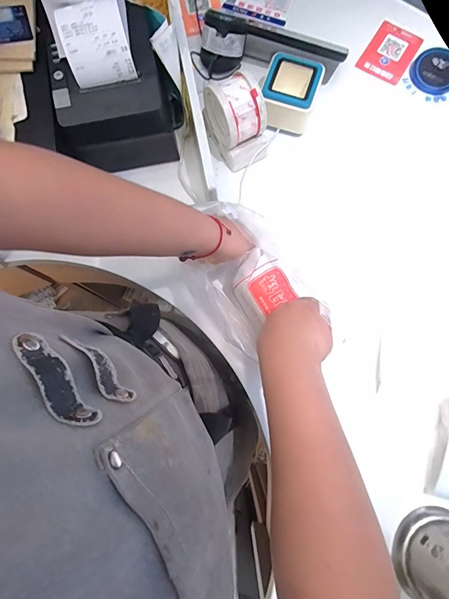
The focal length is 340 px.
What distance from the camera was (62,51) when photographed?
451 millimetres

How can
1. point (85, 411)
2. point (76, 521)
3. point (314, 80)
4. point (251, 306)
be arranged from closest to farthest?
point (76, 521)
point (85, 411)
point (251, 306)
point (314, 80)

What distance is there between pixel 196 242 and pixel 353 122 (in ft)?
1.346

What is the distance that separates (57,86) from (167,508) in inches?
20.53

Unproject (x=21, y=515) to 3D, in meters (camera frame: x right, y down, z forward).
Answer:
(-0.075, 0.079, 0.125)

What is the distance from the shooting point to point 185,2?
61.7cm

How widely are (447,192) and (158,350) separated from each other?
1.768ft

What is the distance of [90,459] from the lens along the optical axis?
0.518 ft

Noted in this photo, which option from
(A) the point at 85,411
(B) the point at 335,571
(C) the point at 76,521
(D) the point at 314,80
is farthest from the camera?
(D) the point at 314,80

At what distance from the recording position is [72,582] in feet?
0.399

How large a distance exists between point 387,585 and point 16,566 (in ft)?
0.798

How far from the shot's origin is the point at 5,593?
106 millimetres

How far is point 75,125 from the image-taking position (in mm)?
452

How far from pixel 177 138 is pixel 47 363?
49.9cm

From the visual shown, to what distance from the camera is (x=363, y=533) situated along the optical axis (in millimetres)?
239

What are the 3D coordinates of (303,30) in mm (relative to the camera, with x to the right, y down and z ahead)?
(141, -478, 605)

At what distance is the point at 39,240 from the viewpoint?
0.261 m

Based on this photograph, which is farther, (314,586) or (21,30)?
(21,30)

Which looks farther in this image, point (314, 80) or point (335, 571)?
point (314, 80)

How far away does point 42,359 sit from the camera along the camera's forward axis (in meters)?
0.179

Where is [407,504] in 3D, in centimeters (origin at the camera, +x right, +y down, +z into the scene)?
(25.1, 28.0, 46.6)

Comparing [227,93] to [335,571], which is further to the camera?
[227,93]

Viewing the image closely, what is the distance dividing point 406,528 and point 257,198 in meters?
0.527
